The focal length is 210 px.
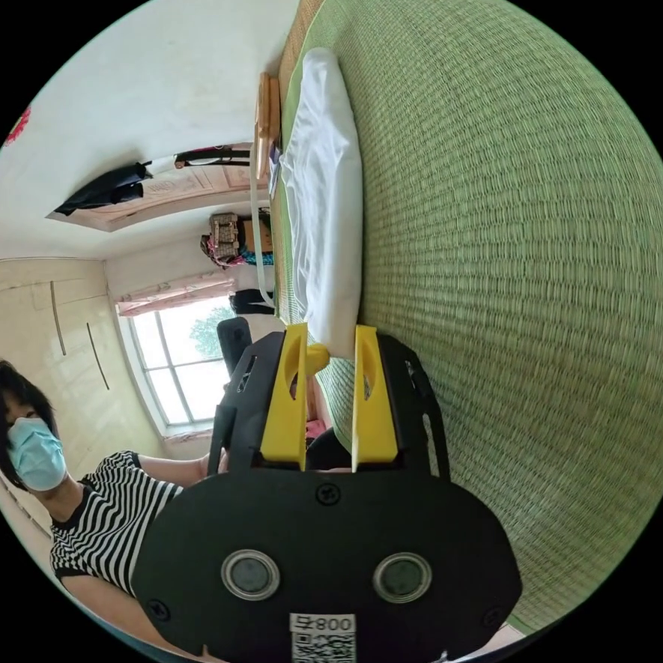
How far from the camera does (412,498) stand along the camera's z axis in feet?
0.14

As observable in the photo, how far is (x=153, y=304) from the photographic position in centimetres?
249.9

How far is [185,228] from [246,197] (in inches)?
40.09

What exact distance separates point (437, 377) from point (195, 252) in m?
3.32

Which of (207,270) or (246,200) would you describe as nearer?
(246,200)

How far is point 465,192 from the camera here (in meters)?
0.08

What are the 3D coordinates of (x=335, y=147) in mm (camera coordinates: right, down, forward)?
(4, -200, 178)

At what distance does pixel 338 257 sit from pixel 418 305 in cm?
8.6

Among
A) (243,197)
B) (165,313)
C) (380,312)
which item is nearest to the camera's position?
(380,312)

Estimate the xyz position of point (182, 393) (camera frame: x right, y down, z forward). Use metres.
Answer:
(-2.729, 1.136, 3.180)

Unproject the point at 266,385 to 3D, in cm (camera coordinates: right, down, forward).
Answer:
(-2.6, 2.1, 7.9)

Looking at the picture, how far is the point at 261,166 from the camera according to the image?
2.140 feet

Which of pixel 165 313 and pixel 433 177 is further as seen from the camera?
pixel 165 313

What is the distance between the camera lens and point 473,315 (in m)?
0.09

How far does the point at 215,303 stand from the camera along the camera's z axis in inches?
115.32

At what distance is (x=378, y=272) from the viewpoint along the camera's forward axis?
17.0cm

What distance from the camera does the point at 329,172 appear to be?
20.6cm

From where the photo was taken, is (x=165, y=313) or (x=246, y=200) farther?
(x=165, y=313)

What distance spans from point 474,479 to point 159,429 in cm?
479.7

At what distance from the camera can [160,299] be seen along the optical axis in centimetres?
252.0

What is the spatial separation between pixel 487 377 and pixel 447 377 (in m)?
0.03

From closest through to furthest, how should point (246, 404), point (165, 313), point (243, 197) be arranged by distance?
1. point (246, 404)
2. point (243, 197)
3. point (165, 313)

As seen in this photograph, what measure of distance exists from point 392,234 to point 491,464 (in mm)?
160
